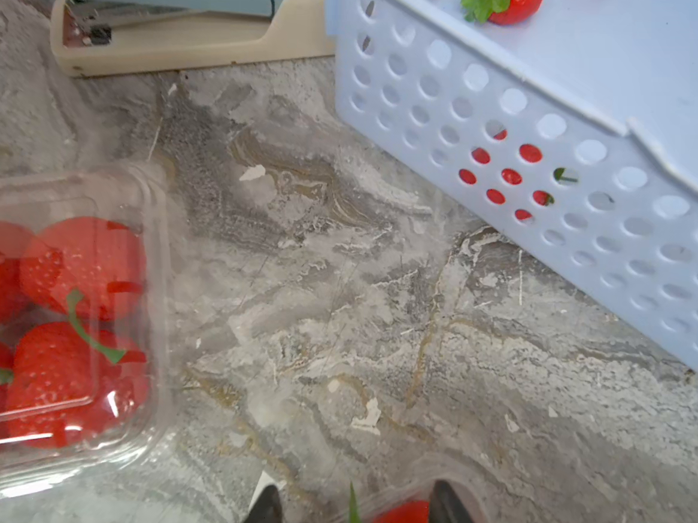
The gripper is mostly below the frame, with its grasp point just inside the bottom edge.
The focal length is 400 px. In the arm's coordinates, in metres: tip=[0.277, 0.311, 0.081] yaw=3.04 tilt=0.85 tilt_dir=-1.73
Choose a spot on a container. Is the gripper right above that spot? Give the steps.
Container: pixel (6, 443)
Where the gripper would land: (349, 485)
Offset right in the image ≈ -0.107 m
Offset up in the image ≈ 0.012 m
Image right, in the arm's axes = (cos(yaw), sin(yaw)) = (cos(3.04), sin(3.04)) = (-0.995, 0.101)
Image up, in the arm's axes = (-sin(yaw), cos(yaw)) = (-0.101, -0.995)
Move = offset right × image right + offset up × image up = -0.107 × (-0.995, 0.101) + 0.012 × (-0.101, -0.995) = (0.105, -0.023) m
New position = tip + move = (0.277, 0.311) + (0.105, -0.023) = (0.382, 0.288) m
Length of the move = √(0.105² + (-0.023)²) = 0.107 m
Lined up (within 0.02 m)? 0.107 ≥ 0.02, so no
